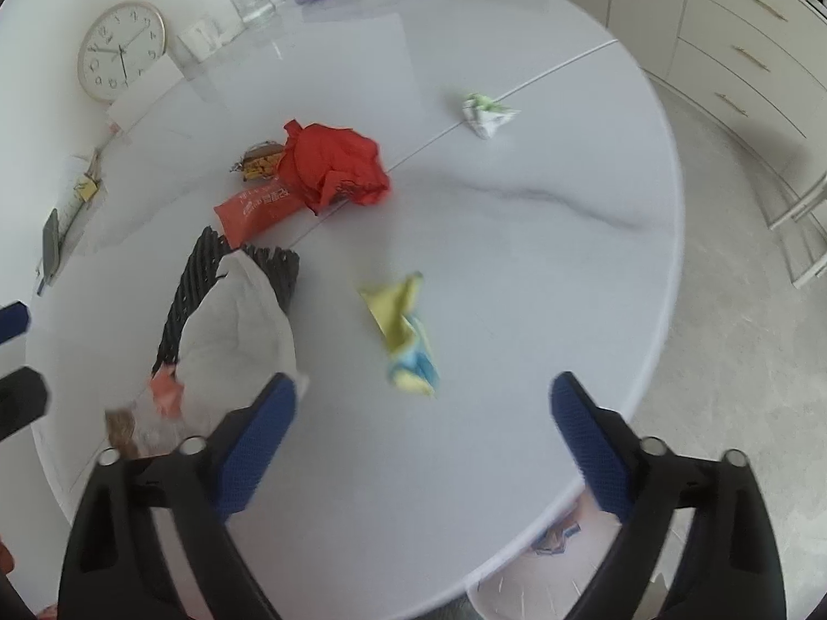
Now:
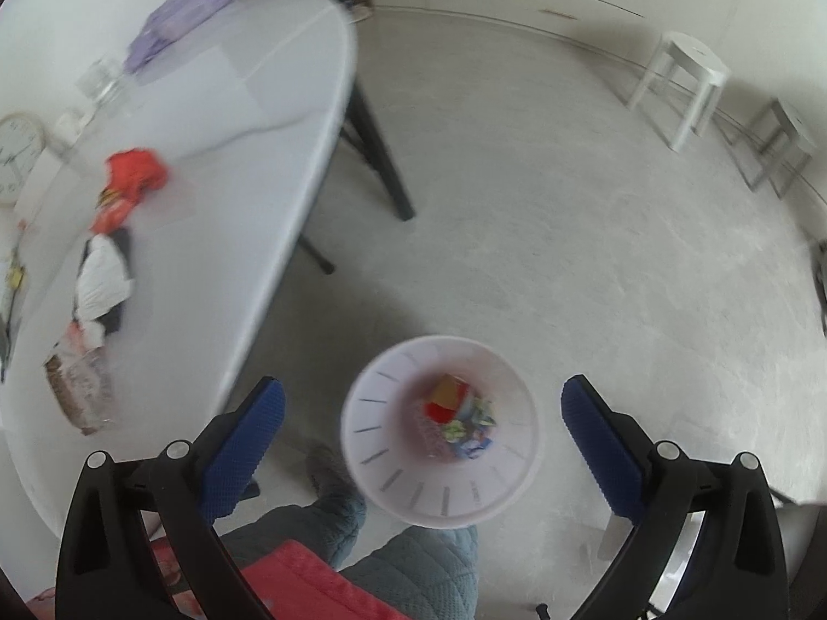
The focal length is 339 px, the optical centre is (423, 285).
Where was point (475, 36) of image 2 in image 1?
hidden
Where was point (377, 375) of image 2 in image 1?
hidden
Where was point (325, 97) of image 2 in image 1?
[663, 204]
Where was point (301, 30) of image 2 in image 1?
[586, 56]
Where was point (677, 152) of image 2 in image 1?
[797, 289]
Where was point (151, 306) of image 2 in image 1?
[340, 422]
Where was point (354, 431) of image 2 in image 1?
hidden
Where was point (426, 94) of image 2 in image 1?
hidden
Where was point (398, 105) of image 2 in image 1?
hidden
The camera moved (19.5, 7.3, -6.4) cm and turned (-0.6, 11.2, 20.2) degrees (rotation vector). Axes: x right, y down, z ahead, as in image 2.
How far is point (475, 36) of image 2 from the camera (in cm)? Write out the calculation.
Same point in image 1: hidden, so can't triangulate
Depth ≈ 140.5 cm
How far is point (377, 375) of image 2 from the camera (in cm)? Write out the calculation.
Same point in image 1: hidden, so can't triangulate
Depth ≈ 43.3 cm
